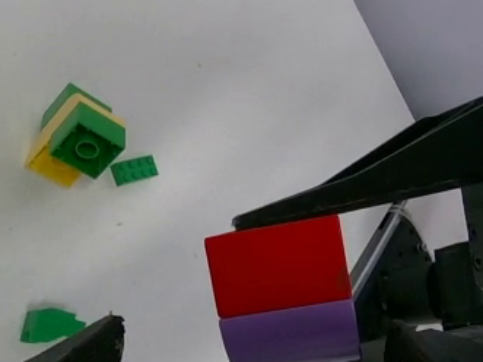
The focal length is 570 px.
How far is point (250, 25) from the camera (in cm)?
53.0
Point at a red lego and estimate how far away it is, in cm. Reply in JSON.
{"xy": [286, 266], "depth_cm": 13.2}
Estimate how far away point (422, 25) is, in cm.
69.3
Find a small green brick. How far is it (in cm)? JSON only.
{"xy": [137, 168], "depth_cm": 40.8}
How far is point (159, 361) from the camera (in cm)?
40.6
